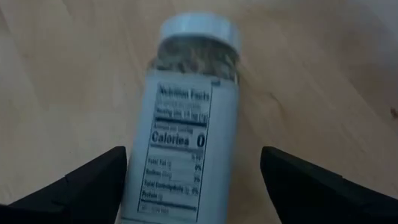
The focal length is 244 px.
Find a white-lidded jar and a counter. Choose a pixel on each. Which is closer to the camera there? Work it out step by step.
White-lidded jar: at (191, 129), depth ~ 9.6 cm
Counter: at (19, 69), depth ~ 16.1 cm
Depths: 9.6 < 16.1
Closer to the camera: white-lidded jar
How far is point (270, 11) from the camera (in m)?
0.157
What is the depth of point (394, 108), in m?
0.134
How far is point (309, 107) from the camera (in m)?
0.138
